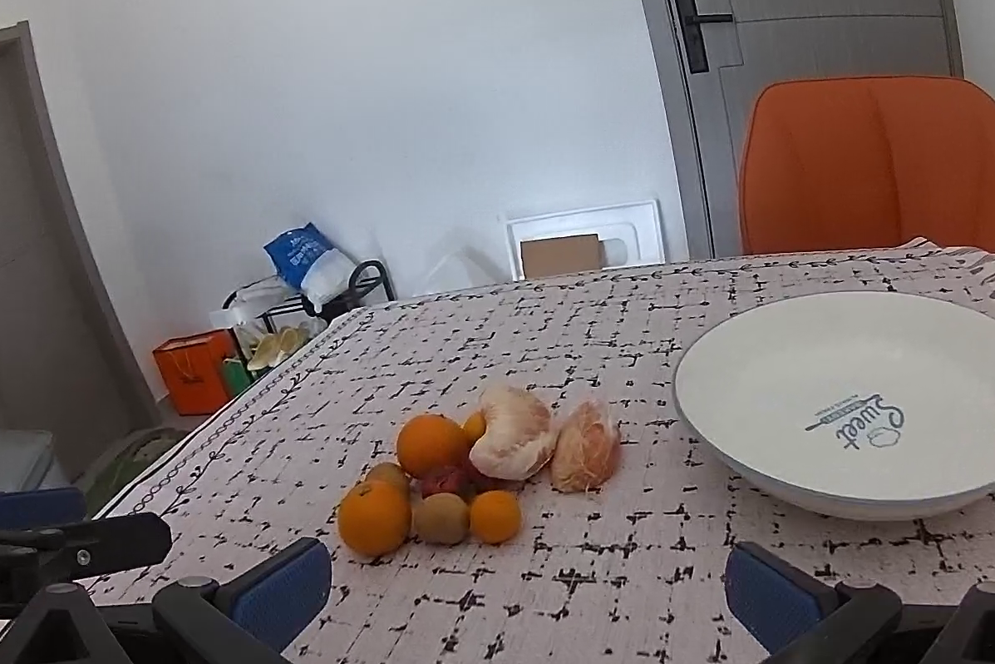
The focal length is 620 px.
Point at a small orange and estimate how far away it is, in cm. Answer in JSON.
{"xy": [495, 512], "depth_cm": 28.8}
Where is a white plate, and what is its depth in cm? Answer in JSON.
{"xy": [883, 407], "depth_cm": 29.8}
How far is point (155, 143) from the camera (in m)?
2.046
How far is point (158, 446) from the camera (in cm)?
231.7
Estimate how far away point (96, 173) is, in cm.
215.8
